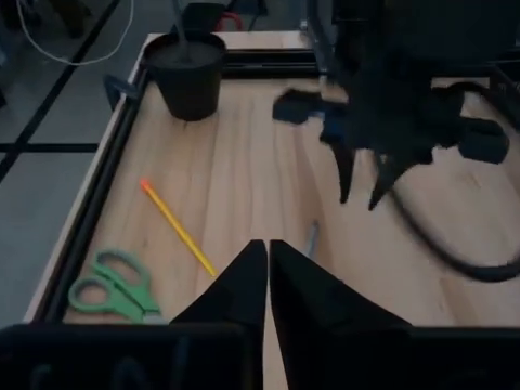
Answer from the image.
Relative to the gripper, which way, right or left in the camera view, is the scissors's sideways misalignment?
Left.
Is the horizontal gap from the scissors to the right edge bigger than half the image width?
Yes.
